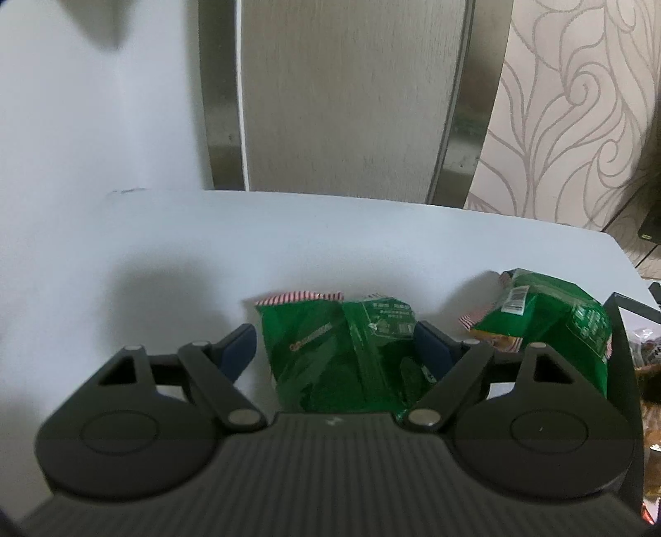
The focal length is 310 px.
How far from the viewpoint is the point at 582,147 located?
1.319 feet

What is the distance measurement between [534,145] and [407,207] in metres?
0.29

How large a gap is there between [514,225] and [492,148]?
158mm

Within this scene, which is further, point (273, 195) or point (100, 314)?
point (273, 195)

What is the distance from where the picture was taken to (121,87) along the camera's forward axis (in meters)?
0.36

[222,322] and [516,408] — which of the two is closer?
[516,408]

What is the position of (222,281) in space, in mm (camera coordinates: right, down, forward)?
(-98, 23, 256)

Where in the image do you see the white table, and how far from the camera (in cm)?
[165,256], 27.2 cm

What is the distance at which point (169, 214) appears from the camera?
324 mm

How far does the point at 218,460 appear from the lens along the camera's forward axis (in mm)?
47

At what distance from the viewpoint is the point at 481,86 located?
32.8cm

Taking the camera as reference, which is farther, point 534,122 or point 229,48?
point 534,122

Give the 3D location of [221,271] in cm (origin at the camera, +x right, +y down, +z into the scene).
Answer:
(-10.2, 1.5, 26.6)

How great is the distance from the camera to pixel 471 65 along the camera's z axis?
0.31 meters

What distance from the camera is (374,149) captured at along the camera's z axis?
0.41 meters

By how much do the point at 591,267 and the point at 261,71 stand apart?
1.704 feet

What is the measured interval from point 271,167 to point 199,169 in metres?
0.15

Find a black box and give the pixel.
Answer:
[624, 351]

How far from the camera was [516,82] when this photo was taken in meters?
0.36
